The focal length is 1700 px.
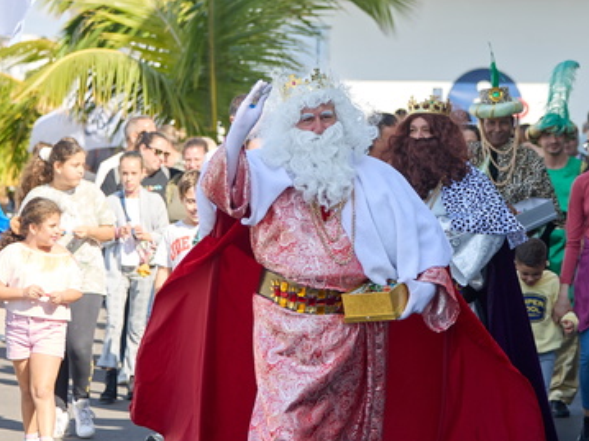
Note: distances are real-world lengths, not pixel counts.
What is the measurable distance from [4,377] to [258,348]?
728 centimetres

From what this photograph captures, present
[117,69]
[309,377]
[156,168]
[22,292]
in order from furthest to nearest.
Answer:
1. [117,69]
2. [156,168]
3. [22,292]
4. [309,377]

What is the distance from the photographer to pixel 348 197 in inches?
257

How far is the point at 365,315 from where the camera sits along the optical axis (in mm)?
6428

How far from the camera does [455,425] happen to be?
7188 mm

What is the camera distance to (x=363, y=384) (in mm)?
6669

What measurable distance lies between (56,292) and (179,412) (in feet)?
7.36

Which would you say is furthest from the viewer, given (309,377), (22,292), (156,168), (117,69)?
(117,69)

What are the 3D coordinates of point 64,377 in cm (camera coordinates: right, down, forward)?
(-138, 95, 1032)

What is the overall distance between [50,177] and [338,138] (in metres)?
4.42

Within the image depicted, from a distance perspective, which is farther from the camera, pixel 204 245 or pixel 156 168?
pixel 156 168

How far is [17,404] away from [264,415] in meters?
5.75

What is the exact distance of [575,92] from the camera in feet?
116

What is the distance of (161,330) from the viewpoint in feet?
23.8

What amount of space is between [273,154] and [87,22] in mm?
12251

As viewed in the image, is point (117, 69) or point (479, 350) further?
point (117, 69)

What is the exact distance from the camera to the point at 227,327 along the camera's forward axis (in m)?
7.19

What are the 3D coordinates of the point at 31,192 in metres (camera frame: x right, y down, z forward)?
(-1.60, -0.17, 10.47)

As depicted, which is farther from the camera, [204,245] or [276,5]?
[276,5]

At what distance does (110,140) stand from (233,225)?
36.1 ft

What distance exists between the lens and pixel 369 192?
6562 mm

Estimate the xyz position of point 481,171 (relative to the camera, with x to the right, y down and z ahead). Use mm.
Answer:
(944, -249, 8527)

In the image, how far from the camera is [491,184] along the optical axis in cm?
816
